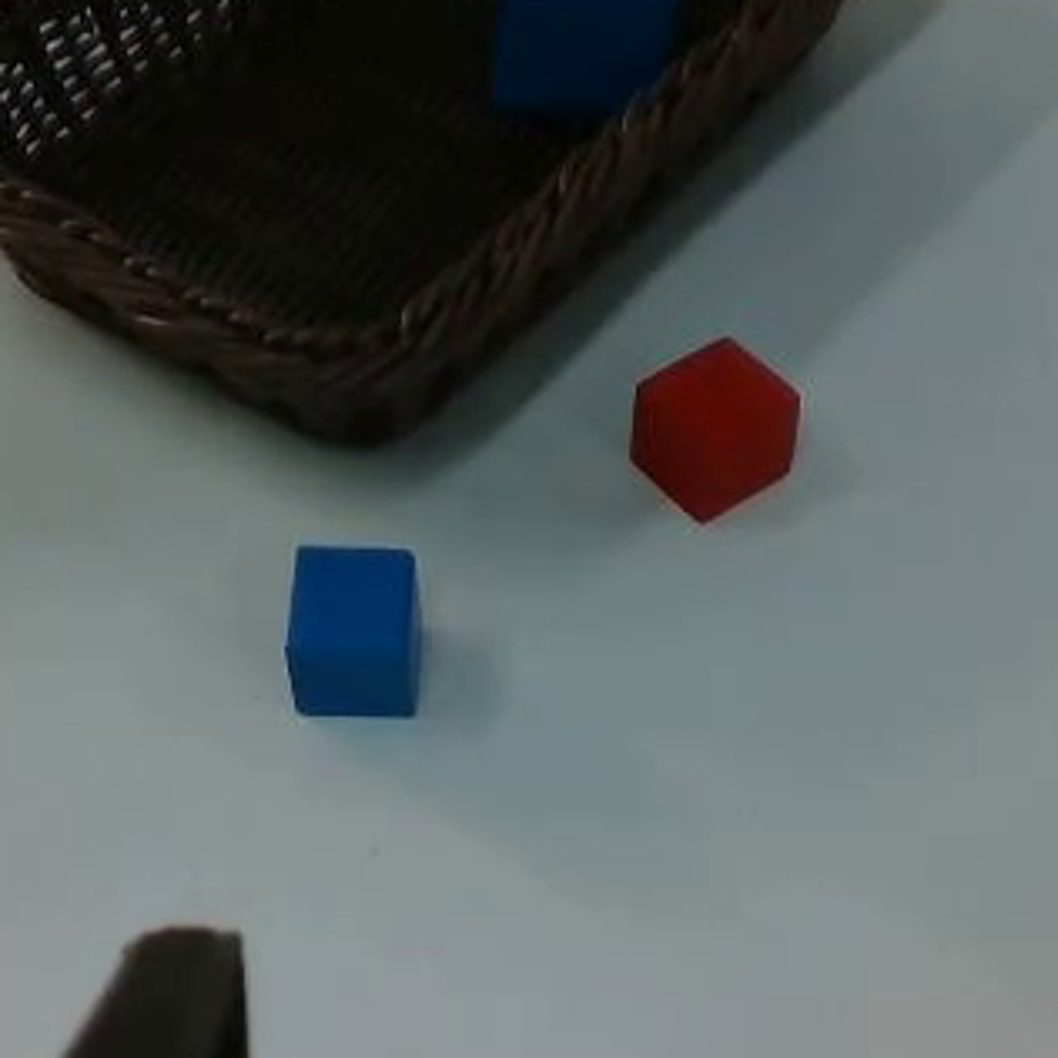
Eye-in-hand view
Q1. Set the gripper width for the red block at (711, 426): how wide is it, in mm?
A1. About 41 mm.

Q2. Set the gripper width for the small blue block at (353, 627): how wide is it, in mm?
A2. About 30 mm.

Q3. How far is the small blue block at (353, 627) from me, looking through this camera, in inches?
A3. About 18.0 in.

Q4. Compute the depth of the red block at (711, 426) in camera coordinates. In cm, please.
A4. About 49.7 cm.

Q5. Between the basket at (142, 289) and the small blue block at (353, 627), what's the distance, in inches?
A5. About 4.0 in.

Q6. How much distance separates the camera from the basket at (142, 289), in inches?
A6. About 19.4 in.

